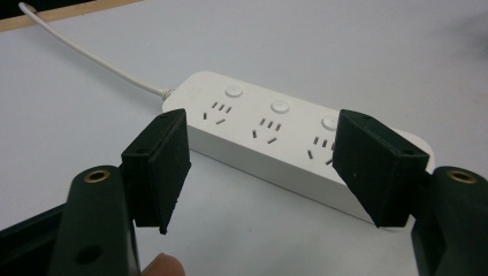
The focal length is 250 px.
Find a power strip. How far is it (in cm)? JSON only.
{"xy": [259, 129], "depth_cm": 18.9}
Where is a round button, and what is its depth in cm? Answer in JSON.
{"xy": [234, 91], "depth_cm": 21.3}
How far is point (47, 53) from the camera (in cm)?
30.6
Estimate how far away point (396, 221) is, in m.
0.081
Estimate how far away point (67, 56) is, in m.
0.301
